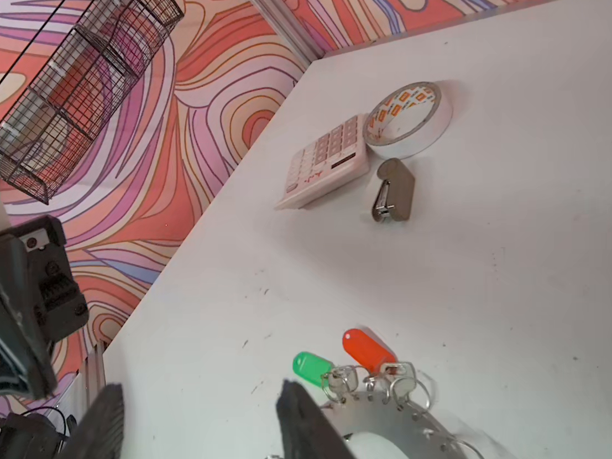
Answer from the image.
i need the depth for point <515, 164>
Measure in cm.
Roughly 37.6 cm
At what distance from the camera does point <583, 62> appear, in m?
Roughly 0.395 m
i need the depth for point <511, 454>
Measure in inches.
Roughly 10.7 in
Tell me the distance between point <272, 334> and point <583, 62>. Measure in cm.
Roughly 36.9 cm
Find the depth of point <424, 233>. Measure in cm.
Roughly 39.0 cm
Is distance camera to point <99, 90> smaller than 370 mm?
No
